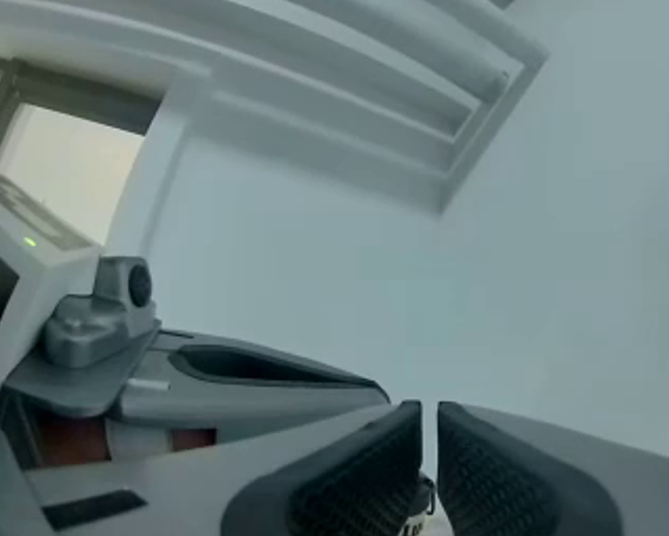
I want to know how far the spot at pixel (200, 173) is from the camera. 1002 mm
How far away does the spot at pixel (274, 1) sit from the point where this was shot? 896 mm
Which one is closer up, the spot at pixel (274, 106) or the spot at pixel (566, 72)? The spot at pixel (566, 72)
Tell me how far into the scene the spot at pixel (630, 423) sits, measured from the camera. 333 mm
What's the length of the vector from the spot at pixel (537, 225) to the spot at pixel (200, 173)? 995 mm
